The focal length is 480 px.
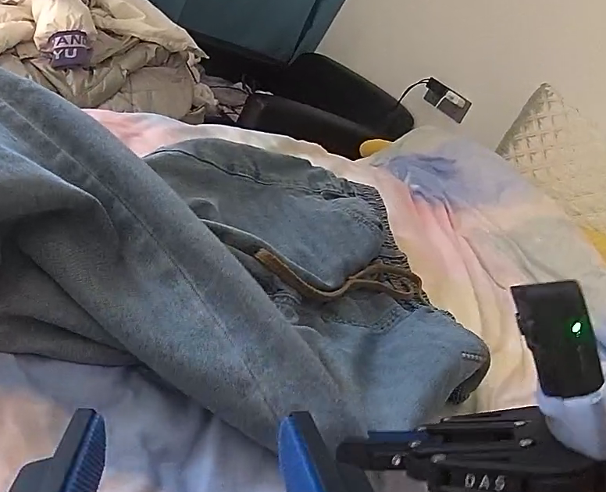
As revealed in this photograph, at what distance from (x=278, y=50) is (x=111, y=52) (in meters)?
1.065

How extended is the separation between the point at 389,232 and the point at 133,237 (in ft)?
1.439

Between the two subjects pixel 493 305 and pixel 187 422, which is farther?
pixel 493 305

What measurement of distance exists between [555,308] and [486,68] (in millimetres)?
1504

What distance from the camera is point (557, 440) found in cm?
21.7

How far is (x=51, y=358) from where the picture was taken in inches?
10.33

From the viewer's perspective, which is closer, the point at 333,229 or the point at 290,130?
the point at 333,229

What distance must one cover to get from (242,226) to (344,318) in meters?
0.132

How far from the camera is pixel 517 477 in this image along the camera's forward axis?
201 millimetres

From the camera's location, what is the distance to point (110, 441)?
9.47 inches

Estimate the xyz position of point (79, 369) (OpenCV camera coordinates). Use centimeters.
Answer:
(-13.8, 7.7, 26.8)

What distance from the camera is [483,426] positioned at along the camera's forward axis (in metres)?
0.274

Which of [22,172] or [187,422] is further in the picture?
[187,422]

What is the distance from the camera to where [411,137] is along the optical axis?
1.209 metres

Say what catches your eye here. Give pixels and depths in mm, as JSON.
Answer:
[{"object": "small black box", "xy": [560, 337], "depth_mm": 204}]

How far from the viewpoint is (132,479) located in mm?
230

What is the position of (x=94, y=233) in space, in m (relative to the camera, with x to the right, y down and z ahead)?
(-0.130, -0.009, 0.281)

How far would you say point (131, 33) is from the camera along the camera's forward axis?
38.32 inches
